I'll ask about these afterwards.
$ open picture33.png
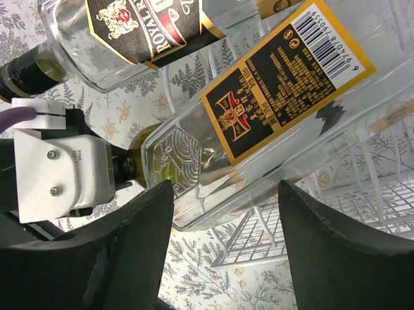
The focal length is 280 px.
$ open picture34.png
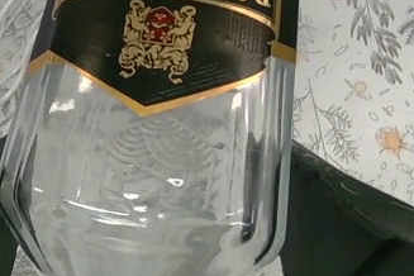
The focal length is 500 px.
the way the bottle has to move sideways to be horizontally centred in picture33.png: left.
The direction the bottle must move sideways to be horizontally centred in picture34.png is right.
